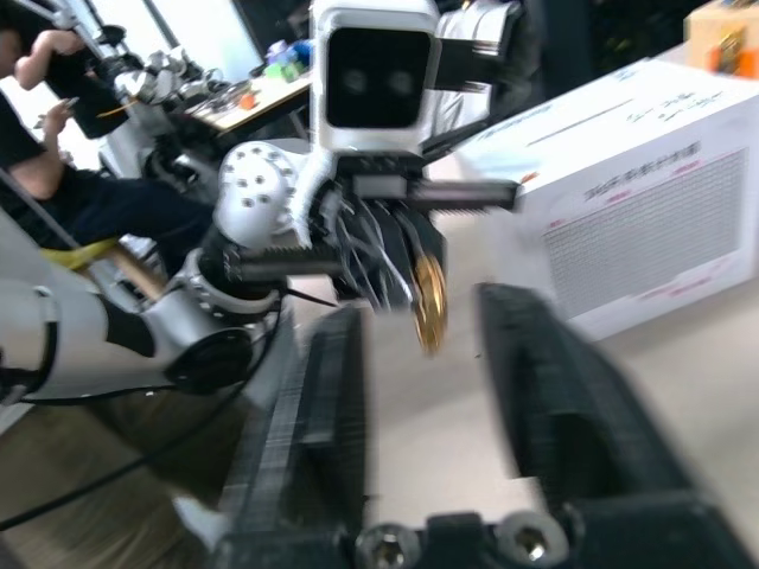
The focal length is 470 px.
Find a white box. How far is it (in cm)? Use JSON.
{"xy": [633, 225], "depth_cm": 29.3}
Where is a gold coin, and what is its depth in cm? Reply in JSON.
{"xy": [431, 319], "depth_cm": 12.4}
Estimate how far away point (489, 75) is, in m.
0.191
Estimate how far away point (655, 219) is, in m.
0.292
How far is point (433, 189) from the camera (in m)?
0.185
